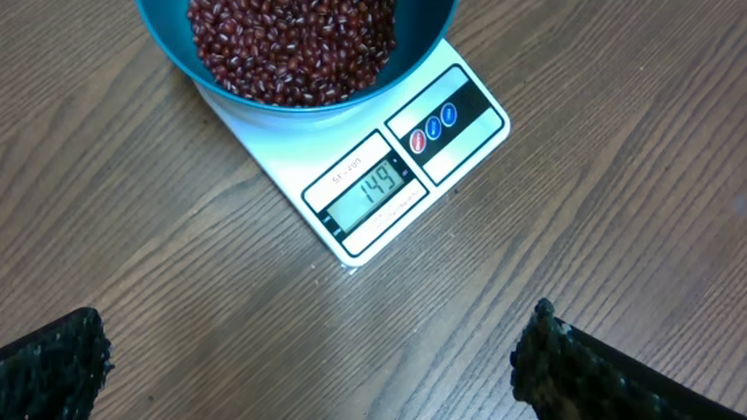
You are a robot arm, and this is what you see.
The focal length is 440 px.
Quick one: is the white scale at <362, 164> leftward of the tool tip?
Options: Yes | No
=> No
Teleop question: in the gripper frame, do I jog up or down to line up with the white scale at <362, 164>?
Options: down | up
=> down
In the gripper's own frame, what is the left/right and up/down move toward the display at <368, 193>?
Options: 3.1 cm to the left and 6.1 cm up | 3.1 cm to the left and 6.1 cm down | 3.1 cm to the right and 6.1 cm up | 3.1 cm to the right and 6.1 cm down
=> 3.1 cm to the right and 6.1 cm down
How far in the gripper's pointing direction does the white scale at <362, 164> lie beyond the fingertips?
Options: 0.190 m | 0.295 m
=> 0.190 m
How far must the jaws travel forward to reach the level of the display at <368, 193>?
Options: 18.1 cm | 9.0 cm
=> 18.1 cm
